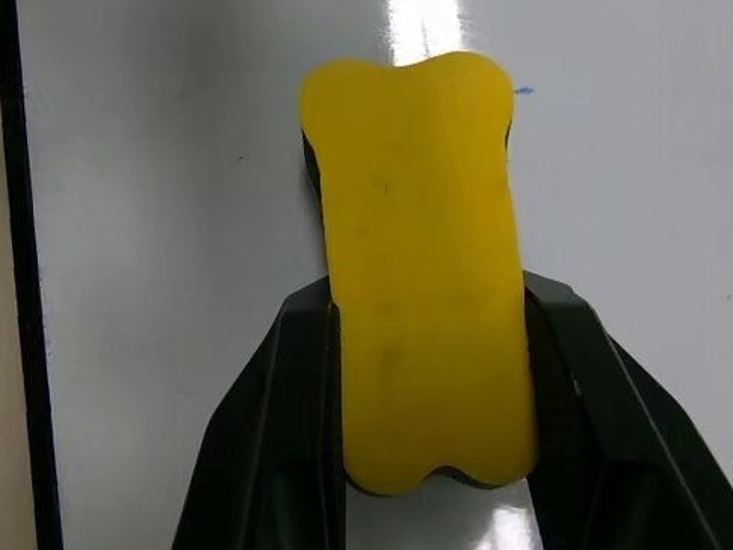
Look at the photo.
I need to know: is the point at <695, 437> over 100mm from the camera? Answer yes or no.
no
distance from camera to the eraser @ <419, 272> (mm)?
85mm
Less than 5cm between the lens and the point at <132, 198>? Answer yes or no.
no
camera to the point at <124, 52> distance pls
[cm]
11.8cm
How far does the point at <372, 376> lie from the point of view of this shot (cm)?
8.1cm
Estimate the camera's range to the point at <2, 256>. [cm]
11.4cm
